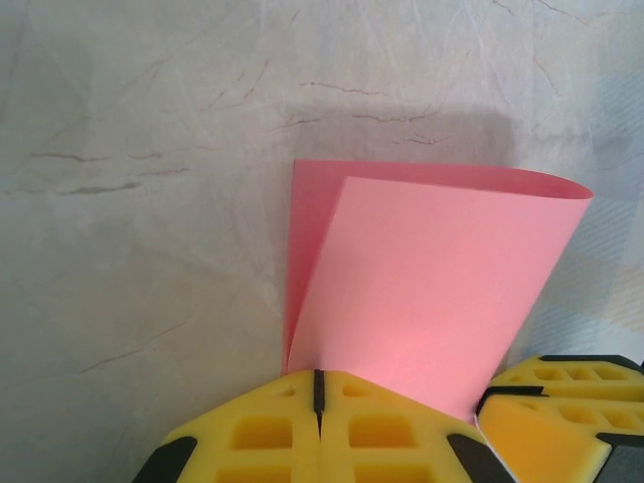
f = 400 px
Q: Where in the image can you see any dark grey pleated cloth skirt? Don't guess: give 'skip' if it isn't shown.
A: skip
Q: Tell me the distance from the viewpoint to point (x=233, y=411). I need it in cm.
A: About 7.0 cm
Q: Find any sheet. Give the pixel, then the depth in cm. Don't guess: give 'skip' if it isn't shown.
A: (x=432, y=282), 10.6 cm
